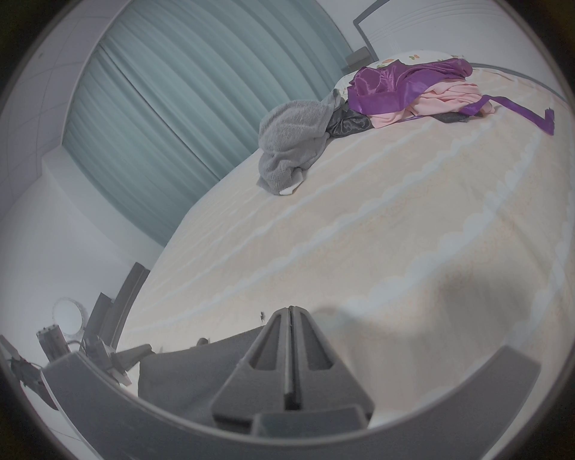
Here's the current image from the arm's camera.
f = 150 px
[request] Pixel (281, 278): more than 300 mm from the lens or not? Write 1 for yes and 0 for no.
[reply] 0
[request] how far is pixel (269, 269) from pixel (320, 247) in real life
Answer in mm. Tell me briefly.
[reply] Estimated: 62 mm.
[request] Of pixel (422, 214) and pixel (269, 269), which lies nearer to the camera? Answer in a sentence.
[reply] Pixel (422, 214) is the nearer one.
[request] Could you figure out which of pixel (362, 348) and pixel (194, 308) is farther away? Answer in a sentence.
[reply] Pixel (194, 308) is further.
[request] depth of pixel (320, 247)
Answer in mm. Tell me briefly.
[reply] 148 mm, roughly.
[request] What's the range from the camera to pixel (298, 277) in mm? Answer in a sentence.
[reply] The depth is 140 mm.
